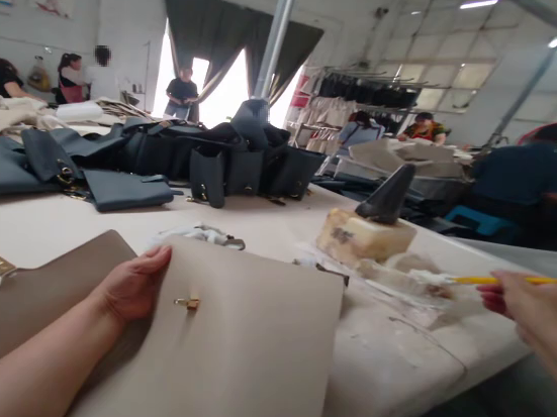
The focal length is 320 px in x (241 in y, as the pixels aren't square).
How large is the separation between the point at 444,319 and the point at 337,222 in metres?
0.241

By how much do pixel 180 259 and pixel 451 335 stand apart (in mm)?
395

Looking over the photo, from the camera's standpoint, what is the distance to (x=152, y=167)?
2.933 ft

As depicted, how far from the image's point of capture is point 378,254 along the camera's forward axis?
607 mm

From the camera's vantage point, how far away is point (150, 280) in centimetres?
34.3

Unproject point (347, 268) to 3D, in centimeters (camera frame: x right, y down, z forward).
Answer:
(11.3, 14.1, 62.3)

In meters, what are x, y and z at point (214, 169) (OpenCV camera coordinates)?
(-0.151, -0.123, 0.734)

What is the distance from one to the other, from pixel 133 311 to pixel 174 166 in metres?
0.702

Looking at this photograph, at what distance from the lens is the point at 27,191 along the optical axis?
1.998 ft

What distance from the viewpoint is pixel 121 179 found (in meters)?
0.716

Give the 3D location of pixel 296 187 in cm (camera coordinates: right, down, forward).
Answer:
(4.6, -8.5, 99.8)

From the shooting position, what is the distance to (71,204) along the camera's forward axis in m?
0.615

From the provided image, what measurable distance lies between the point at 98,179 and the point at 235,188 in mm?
365

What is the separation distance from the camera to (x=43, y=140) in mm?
650

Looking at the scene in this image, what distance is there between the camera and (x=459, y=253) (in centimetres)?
89.3

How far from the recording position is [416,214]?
1306mm
